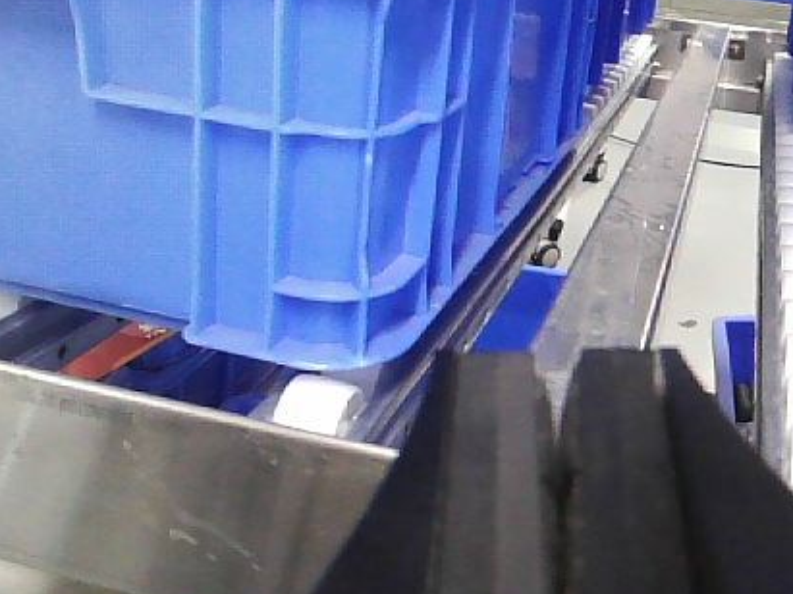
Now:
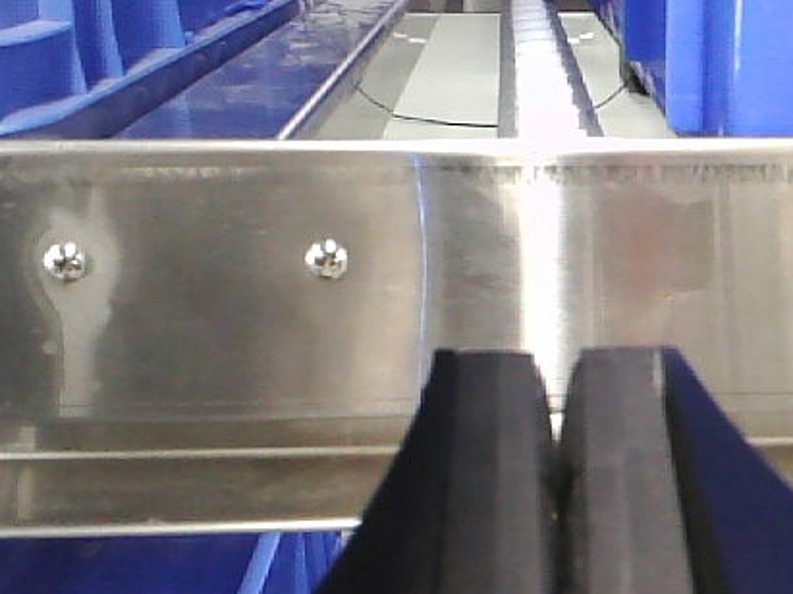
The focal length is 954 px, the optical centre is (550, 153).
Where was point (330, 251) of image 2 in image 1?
hidden
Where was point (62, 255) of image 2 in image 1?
hidden
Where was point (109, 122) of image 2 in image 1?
[434, 329]
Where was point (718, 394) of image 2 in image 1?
out of view
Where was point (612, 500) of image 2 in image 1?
moved
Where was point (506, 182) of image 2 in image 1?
out of view
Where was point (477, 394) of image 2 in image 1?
on the gripper
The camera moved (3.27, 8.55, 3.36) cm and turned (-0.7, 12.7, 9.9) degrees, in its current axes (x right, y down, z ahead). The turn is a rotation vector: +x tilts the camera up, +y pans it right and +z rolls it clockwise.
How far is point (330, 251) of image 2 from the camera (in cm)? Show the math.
Match in image 1: hidden, so can't triangulate
Depth by eye ≈ 22.2 cm
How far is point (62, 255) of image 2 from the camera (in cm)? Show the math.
Match in image 1: hidden, so can't triangulate
Depth by eye ≈ 21.9 cm
